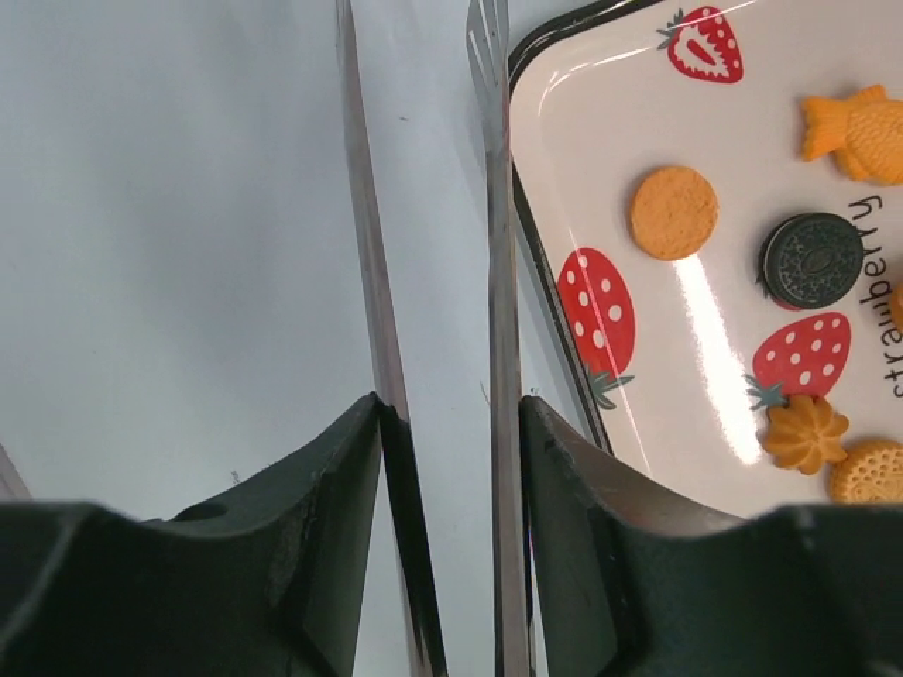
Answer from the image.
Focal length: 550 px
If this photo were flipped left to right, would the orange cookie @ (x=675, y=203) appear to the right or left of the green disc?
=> right
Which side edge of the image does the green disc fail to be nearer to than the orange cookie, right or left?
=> left
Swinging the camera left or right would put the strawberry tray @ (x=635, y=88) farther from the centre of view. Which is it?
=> left
